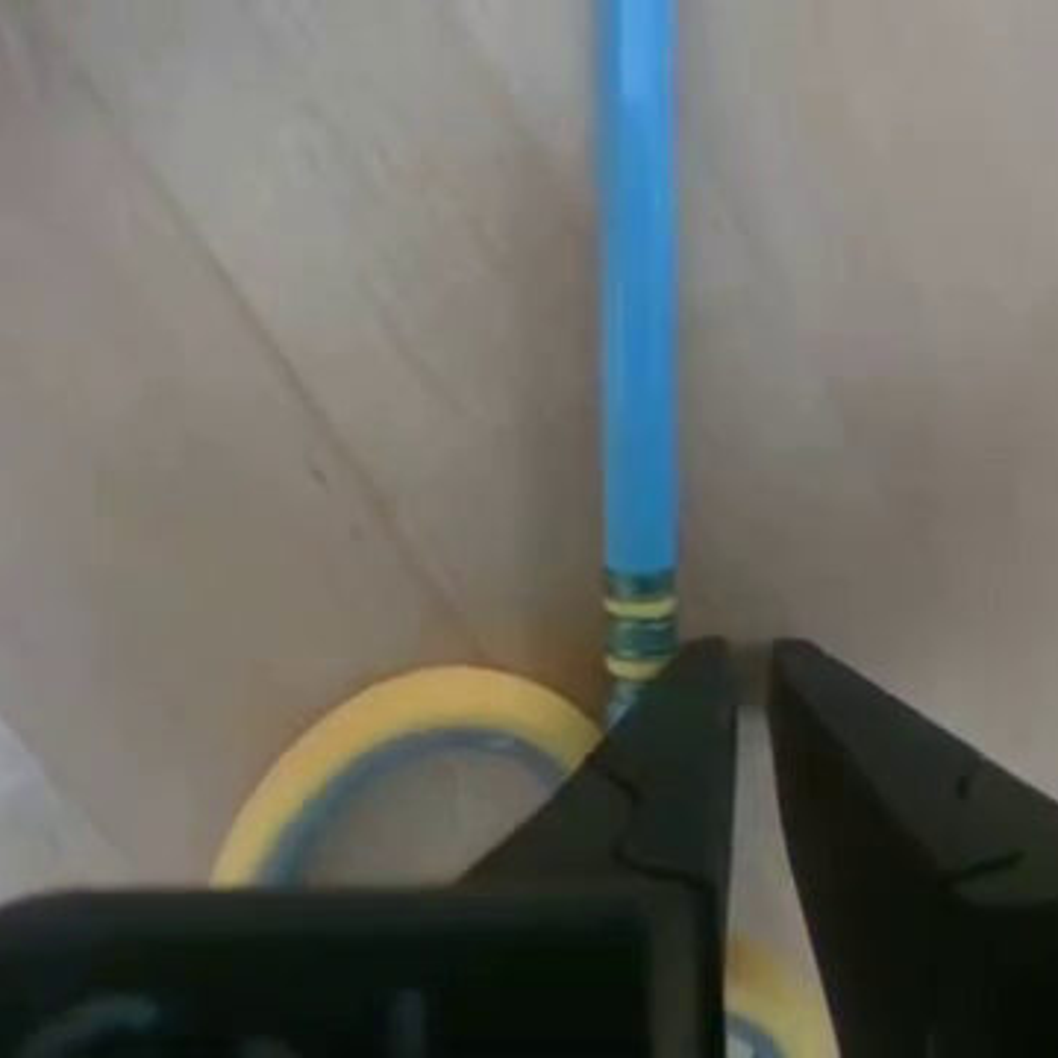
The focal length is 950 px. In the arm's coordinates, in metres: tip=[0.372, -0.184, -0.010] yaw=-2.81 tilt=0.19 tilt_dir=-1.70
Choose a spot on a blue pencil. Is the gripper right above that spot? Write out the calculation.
Blue pencil: pixel (639, 324)
Spot straight below the gripper: (743, 689)
Offset right in the picture ≈ -0.013 m
Offset up in the picture ≈ 0.040 m
Picture right, in the arm's axes = (cos(yaw), sin(yaw)) = (cos(-2.81), sin(-2.81)) = (-0.946, -0.326)
Picture up, in the arm's axes = (-sin(yaw), cos(yaw)) = (0.326, -0.946)
Move = offset right · picture right + offset up · picture up = -0.013 · (-0.946, -0.326) + 0.040 · (0.326, -0.946) = (0.025, -0.034) m
Target = tip + move = (0.372, -0.184) + (0.025, -0.034) = (0.397, -0.218) m
Distance to move = √(0.025² + (-0.034)²) = 0.042 m
Lined up (within 0.02 m)? 0.042 ≥ 0.02, so no
